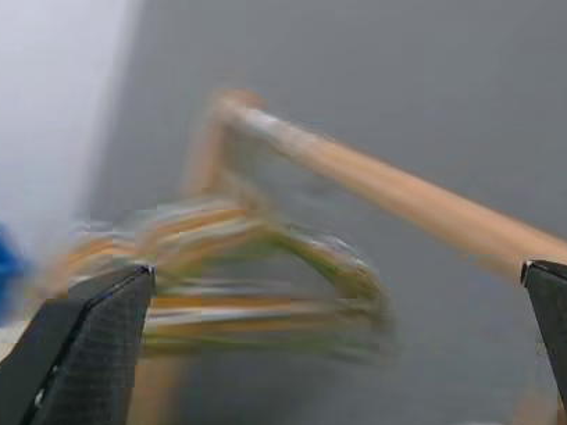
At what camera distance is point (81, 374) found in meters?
0.069

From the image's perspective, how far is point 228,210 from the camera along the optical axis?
413 millimetres

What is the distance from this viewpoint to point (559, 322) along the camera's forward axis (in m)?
0.092

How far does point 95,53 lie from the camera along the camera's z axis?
87.9 centimetres

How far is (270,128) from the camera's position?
394 mm

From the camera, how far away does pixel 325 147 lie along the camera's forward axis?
0.360m

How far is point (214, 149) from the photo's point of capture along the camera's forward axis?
46.5 centimetres

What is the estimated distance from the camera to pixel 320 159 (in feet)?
1.182
